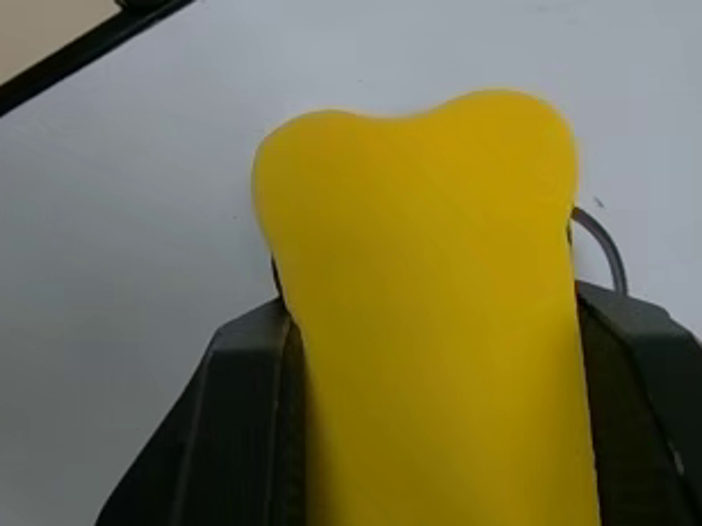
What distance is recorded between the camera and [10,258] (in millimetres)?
119

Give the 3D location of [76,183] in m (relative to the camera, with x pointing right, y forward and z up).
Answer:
(-0.037, 0.122, 0.011)

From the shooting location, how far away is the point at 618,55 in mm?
119

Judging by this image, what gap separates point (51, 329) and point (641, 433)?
0.074m

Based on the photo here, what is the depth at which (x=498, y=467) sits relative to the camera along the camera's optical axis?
0.286 feet

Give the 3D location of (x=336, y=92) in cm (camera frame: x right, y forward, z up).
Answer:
(-0.2, 12.2, 2.3)

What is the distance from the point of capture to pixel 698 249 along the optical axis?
11.0cm

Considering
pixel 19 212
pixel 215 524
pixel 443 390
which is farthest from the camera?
pixel 19 212

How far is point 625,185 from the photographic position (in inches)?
4.48

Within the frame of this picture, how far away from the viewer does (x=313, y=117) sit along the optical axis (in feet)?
0.330

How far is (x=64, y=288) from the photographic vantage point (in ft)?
0.381

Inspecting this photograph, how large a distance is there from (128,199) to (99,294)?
0.54 inches

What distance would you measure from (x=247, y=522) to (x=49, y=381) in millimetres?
56

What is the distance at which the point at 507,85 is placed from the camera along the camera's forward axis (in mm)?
120

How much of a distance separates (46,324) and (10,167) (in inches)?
0.96

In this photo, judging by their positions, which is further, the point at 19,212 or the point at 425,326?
the point at 19,212

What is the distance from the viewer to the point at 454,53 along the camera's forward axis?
0.400ft

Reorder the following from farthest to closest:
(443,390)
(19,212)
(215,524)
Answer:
(19,212), (443,390), (215,524)

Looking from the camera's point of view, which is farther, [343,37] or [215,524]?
[343,37]

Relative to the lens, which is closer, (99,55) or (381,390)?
(381,390)

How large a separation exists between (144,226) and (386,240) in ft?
0.128

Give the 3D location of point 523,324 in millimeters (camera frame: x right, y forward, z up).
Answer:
(17, 91, -6)

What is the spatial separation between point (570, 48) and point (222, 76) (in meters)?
0.048
